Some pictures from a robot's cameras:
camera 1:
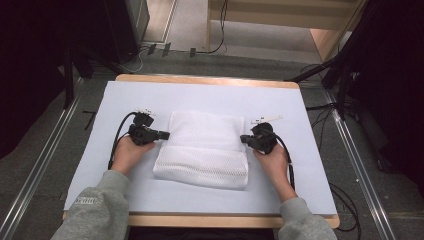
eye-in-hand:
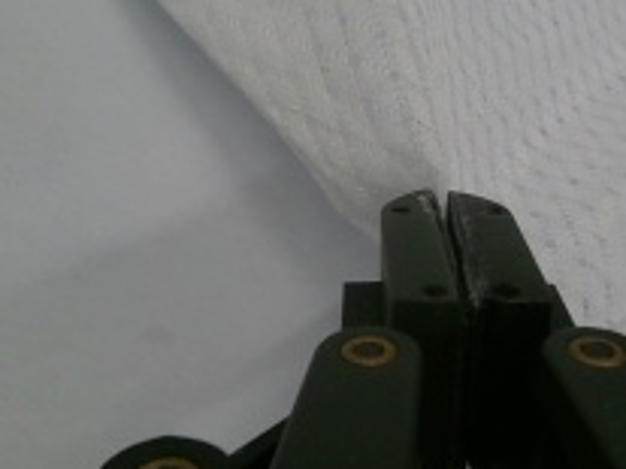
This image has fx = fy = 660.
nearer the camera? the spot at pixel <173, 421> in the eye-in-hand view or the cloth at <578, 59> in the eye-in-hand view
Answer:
the spot at pixel <173, 421> in the eye-in-hand view
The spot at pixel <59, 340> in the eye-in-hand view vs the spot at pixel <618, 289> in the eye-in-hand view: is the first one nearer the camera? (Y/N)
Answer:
Y
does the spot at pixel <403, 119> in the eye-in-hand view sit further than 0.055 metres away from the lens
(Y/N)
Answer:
Y
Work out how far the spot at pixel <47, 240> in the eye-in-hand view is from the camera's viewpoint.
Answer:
0.116 metres
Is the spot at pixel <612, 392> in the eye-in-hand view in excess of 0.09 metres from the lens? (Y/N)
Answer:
N
